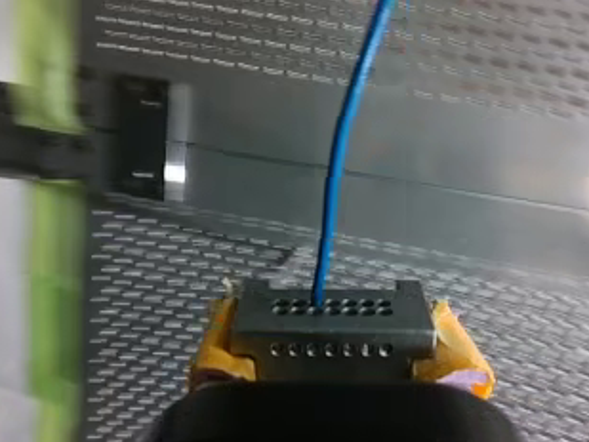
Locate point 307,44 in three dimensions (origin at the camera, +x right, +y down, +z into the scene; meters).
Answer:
(0.011, -0.138, 0.455)

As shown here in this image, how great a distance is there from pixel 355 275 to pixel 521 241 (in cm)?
13.7

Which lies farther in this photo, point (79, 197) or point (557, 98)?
point (79, 197)

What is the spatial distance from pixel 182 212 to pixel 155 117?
82 mm

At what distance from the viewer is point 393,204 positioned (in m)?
0.47

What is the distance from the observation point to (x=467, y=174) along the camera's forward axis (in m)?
0.45

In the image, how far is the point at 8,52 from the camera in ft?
1.63

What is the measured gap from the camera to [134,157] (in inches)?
19.51

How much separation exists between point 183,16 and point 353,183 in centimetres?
18.9

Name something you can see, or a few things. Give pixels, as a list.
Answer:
- blue cable (332, 185)
- dark connector (328, 324)

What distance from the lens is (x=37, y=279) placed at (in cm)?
53.8

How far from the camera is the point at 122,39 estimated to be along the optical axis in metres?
0.48

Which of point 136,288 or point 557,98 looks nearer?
point 557,98

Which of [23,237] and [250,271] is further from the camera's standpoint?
[23,237]

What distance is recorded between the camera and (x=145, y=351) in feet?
1.74

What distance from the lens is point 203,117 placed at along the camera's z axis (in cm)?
48.1

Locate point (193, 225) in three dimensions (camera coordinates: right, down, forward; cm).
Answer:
(-8.7, 0.4, 50.0)

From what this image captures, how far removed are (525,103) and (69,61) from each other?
36.8 centimetres
